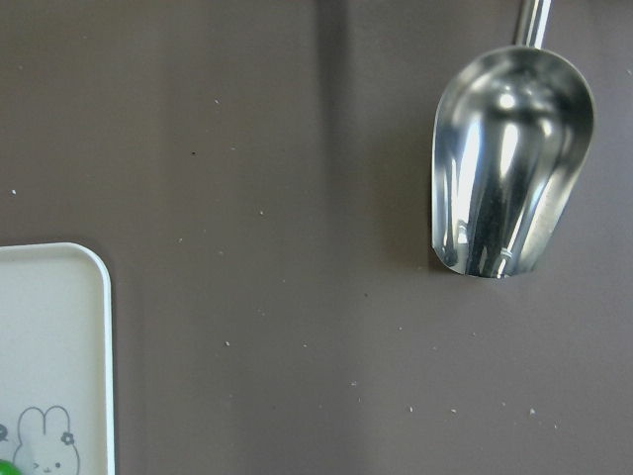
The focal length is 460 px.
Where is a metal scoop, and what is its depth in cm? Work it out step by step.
Pixel: (509, 189)
Edge pixels: (434, 131), (589, 145)
Size in pixels = √((589 - 434)² + (145 - 131)²) = 156 px
Physical size ≈ 9.8 cm
Distance from the camera = focal length × physical size / size in pixels = 460 × 9.8 / 156 = 28.9 cm
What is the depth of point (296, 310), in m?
0.331
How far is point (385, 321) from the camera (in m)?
0.324
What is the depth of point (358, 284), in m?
0.328
